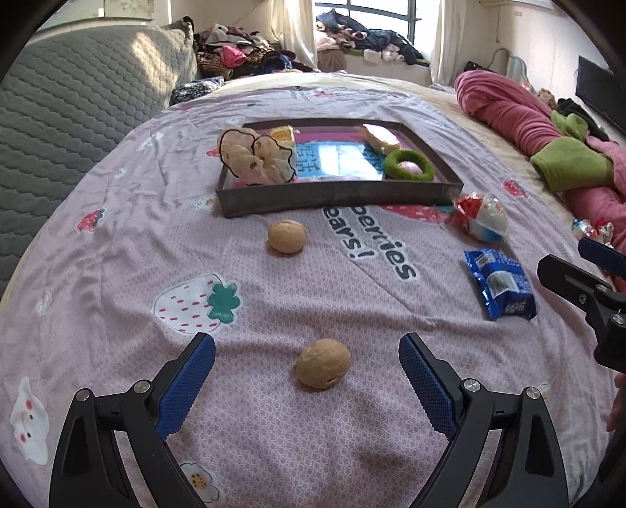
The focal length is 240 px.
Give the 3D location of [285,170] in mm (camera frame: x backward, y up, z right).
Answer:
(-271, 116, -29)

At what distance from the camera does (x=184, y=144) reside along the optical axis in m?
0.392

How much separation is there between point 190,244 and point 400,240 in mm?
209

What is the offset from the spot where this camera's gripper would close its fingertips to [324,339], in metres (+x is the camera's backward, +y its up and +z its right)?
(-0.014, -0.010, 0.010)

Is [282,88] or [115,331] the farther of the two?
[282,88]

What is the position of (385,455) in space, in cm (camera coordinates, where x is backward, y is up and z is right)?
(-10.3, -10.7, 4.3)

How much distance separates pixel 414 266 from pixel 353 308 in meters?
0.076

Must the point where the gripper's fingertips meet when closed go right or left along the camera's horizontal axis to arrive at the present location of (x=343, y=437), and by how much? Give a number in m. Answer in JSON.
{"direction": "right", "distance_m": 0.020}

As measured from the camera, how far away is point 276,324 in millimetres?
166

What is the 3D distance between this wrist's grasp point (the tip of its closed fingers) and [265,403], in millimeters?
56

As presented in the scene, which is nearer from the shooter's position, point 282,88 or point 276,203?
point 276,203

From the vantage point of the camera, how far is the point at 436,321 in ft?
0.513

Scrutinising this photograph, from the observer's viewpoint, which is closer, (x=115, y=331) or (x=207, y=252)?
(x=115, y=331)

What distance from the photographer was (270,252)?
0.712 feet

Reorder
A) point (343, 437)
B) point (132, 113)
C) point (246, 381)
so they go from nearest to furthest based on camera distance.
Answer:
point (343, 437), point (246, 381), point (132, 113)

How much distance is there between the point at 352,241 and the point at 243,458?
200 millimetres

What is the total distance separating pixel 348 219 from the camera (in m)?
0.252

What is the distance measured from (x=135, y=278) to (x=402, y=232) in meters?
0.269

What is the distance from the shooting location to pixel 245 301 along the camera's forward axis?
0.180 metres

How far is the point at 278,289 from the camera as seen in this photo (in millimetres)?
187

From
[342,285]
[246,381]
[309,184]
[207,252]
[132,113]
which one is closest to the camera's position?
[246,381]

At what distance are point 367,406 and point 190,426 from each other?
11.1 cm

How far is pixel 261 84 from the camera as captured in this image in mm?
887

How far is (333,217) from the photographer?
0.254 meters

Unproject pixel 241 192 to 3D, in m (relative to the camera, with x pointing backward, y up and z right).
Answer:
(-0.239, 0.080, -0.071)

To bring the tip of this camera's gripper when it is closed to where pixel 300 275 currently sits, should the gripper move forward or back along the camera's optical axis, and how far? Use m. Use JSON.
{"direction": "forward", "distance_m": 0.067}

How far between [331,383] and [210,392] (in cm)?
7.8
